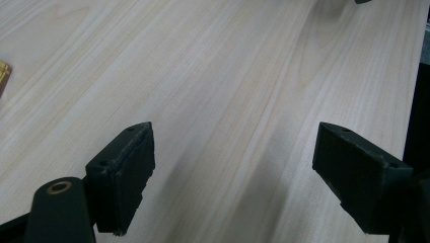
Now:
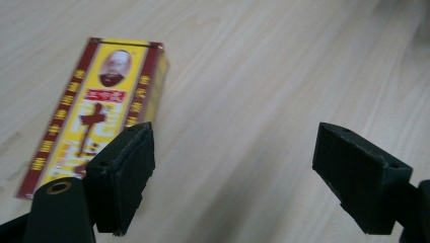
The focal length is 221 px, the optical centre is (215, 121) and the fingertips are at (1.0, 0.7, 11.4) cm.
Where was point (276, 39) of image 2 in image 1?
[158, 29]
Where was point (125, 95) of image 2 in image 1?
out of view
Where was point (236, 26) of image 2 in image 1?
[110, 16]
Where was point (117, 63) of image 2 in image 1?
out of view
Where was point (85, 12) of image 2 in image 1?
out of view
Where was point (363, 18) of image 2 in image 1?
out of view
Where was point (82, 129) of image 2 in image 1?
out of view
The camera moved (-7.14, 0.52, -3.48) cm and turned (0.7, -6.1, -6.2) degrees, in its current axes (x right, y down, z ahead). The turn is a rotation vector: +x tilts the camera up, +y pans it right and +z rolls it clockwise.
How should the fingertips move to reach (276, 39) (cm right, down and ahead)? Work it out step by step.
Same point in image 1: (158, 29)
Lens distortion: small
With the camera's turn undone = (158, 29) rotated by (-0.7, 6.1, 6.2) degrees = (192, 30)
Parallax in x = 192 - 276 = -84 px
Pixels from centre = 192 - 215 = -23 px
Depth = (focal length * move right - pixels from centre * move ahead) / parallax = (221 * (-7.14) - (-23) * (-3.48)) / (-84) = (-1577.94 - 80.04) / (-84) = -1657.98 / (-84) = 19.7 cm
Right of the camera = (x - centre x) * depth / focal length = (276 - 215) * 19.7 / 221 = 5.4 cm
Down from the camera = (y - centre y) * depth / focal length = (39 - 121) * 19.7 / 221 = -7.3 cm
Offset = (right, down, depth) - fingertips = (5.4, -7.3, 19.7) - (1.0, 0.7, 11.4) = (4.4, -8.0, 8.3) cm
Is that point where the fingertips would close? no
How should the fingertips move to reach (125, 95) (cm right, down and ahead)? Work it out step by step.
Same point in image 1: out of view, so can't triangulate
Depth by eye ≈ 14.6 cm
Right of the camera = (x - centre x) * depth / focal length = (125 - 215) * 14.6 / 221 = -5.9 cm
Down from the camera = (y - centre y) * depth / focal length = (95 - 121) * 14.6 / 221 = -1.7 cm
Offset = (right, down, depth) - fingertips = (-5.9, -1.7, 14.6) - (1.0, 0.7, 11.4) = (-6.9, -2.4, 3.2) cm
Is that point where the fingertips would close? no
